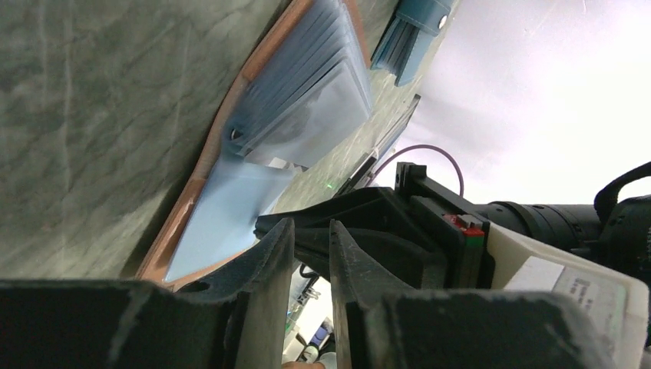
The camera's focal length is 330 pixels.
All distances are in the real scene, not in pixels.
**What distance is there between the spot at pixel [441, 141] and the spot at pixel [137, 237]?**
Looks like 64.4 cm.

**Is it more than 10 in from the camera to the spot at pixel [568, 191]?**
yes

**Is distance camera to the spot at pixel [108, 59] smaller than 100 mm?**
yes

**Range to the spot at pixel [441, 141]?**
About 68.1 cm from the camera.

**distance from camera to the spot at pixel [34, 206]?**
About 8.5 cm from the camera.

